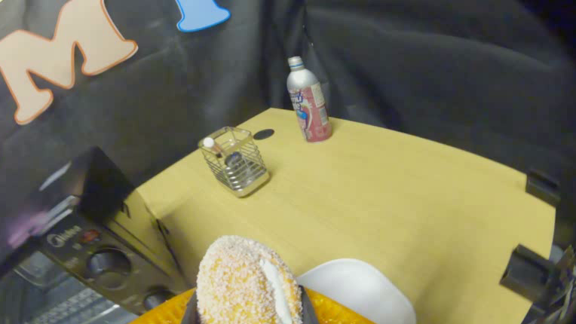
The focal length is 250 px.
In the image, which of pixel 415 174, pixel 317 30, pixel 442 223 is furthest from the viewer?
pixel 317 30

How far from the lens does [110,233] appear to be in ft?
0.427

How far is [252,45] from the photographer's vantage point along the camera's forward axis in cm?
67.7

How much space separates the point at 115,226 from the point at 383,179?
34.2 cm

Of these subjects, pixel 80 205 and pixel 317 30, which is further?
pixel 317 30

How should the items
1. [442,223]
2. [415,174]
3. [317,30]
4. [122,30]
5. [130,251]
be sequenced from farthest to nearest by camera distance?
[317,30], [122,30], [415,174], [442,223], [130,251]

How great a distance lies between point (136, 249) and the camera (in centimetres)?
15.2

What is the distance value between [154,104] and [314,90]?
15.88 inches

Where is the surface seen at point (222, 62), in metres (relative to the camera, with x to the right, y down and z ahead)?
(-0.175, -0.332, 0.640)

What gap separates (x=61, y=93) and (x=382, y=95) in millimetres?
960

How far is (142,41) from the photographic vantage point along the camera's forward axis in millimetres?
476

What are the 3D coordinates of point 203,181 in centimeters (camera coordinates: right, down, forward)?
(-17.5, 4.5, 48.9)

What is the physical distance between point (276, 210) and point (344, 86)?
0.734 meters

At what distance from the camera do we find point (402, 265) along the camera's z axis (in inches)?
8.67

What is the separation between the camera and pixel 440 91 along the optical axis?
63.4 centimetres

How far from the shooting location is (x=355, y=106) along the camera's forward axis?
3.050 feet

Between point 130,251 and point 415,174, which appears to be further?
point 415,174

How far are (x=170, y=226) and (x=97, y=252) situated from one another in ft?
0.894

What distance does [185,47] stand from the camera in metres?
0.557

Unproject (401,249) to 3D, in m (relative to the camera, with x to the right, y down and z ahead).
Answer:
(0.130, 0.104, 0.240)

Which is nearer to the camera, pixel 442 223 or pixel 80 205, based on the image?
pixel 80 205

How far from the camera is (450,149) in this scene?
1.220 feet

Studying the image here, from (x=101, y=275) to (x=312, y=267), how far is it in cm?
21.1
